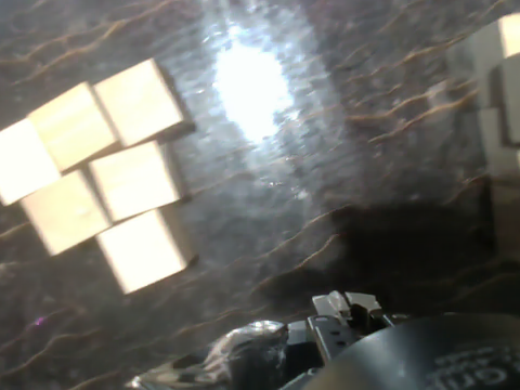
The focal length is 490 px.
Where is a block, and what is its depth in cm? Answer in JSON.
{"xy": [14, 157], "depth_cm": 36.3}
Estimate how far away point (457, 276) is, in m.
0.406
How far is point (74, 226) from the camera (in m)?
0.366
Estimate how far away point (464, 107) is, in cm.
39.0
